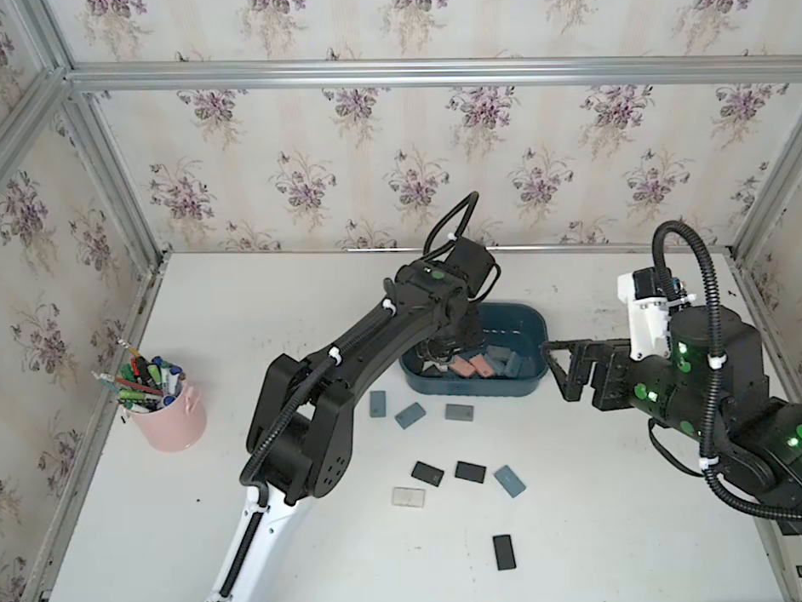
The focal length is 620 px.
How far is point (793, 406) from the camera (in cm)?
51.6
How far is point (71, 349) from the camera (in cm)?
99.3
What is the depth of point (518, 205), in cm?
119.7
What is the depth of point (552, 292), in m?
1.163
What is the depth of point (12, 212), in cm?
86.4
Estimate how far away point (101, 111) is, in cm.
101.0
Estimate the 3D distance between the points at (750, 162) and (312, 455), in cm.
95.3
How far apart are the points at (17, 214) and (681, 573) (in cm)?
103.8
